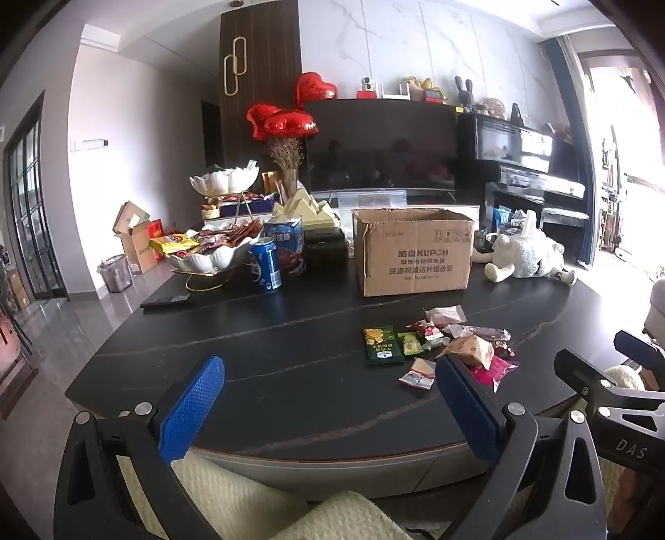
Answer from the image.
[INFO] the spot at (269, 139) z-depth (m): 1.55
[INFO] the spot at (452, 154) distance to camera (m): 1.64
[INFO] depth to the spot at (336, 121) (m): 1.55
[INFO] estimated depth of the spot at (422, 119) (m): 1.51
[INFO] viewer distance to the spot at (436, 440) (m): 0.22
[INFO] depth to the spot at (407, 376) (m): 0.31
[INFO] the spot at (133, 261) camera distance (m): 1.84
